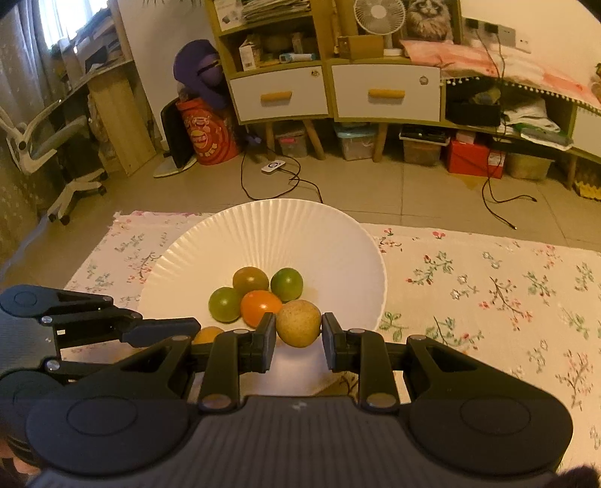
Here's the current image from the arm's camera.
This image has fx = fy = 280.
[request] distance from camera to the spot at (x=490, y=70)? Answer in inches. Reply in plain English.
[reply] From the viewpoint of this photo, the spot at (x=490, y=70) is 22.5 inches away.
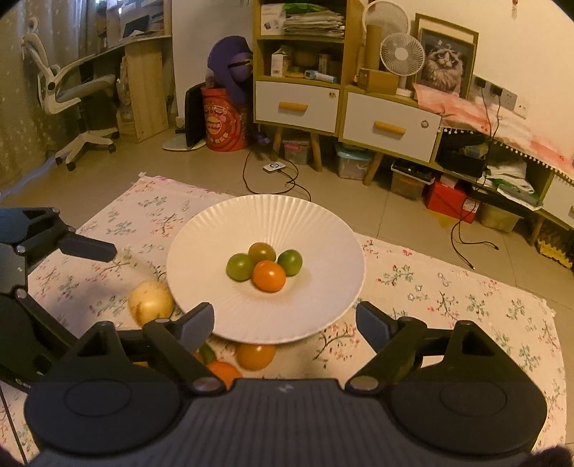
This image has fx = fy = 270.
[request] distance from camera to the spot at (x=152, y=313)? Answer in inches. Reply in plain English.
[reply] From the viewpoint of this photo, the spot at (x=152, y=313) is 9.2 inches away.
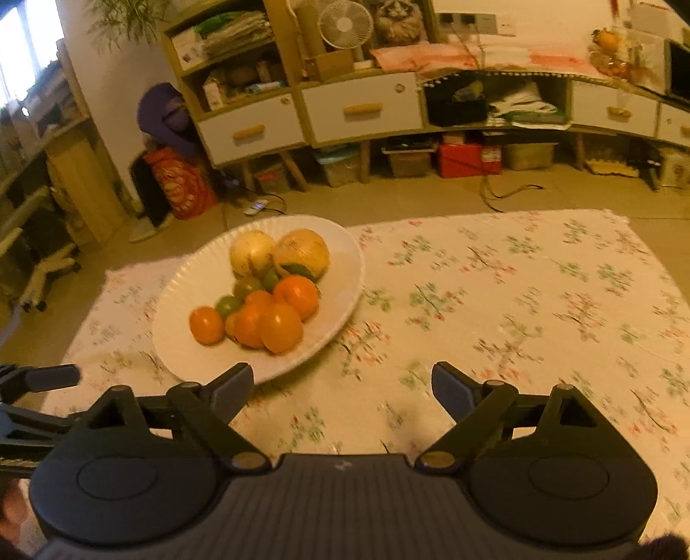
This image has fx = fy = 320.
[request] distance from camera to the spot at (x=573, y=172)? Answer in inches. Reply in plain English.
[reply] From the viewpoint of this photo, the spot at (x=573, y=172) is 36.7 inches away.
